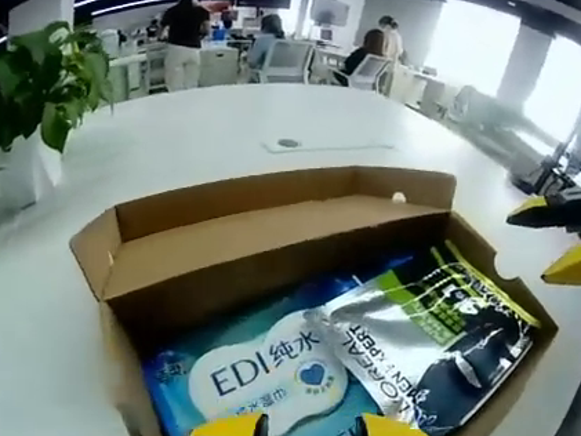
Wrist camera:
Operator: Tell me how far into the scene the surface at x=436, y=282 sits, measured from the camera. Answer in cm.
Robot: Approx. 20.6 cm
Operator: Has the surface at x=440, y=290 got more than 40 cm of space between it and the camera?
Robot: No
Operator: Is the surface at x=287, y=400 farther from the camera than the surface at x=198, y=61?
Robot: No
Operator: In three-dimensional space, how far apart are the surface at x=267, y=385 and the surface at x=122, y=86, in cm?
Robot: Approx. 317.9 cm
Operator: Figure out whether the surface at x=267, y=385 or the surface at x=122, y=86 is nearer the camera.
Robot: The surface at x=267, y=385
Operator: For this image, determine the depth of the surface at x=130, y=345. Answer in cm.
Robot: Approx. 14.3 cm
